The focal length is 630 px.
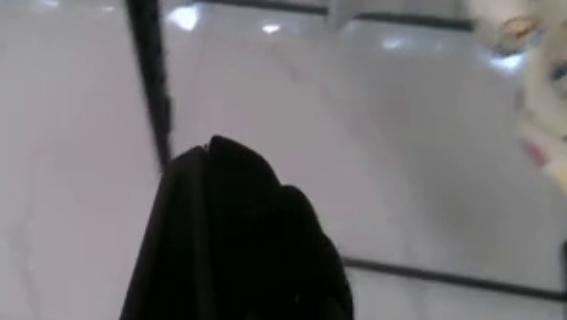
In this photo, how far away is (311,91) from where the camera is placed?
1491 millimetres

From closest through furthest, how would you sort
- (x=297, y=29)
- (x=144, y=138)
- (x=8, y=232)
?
(x=8, y=232), (x=144, y=138), (x=297, y=29)

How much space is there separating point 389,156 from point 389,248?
0.220m

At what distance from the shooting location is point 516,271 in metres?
1.282

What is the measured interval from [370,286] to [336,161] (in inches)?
11.34

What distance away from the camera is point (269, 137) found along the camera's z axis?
1411mm

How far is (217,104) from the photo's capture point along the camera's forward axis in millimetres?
1452

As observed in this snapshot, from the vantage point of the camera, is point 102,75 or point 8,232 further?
point 102,75

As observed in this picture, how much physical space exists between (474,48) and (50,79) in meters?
1.010

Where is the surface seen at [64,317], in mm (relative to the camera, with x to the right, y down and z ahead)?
(-420, 304, 1136)

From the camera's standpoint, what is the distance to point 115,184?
4.290 feet

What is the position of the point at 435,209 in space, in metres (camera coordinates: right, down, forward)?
(0.299, 0.103, 1.344)

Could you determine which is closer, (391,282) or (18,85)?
(391,282)

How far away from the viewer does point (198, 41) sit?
1.550m

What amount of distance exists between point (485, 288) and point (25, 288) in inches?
34.76

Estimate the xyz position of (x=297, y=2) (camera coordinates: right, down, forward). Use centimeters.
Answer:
(2.8, -38.6, 158.9)

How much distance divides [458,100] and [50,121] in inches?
36.59

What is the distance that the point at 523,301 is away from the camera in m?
1.246

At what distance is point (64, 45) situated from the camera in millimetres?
1512

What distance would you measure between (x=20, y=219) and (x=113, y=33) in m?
0.557

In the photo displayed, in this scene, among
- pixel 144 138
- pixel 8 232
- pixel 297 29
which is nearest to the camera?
pixel 8 232

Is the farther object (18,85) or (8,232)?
(18,85)

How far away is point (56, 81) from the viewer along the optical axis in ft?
4.746
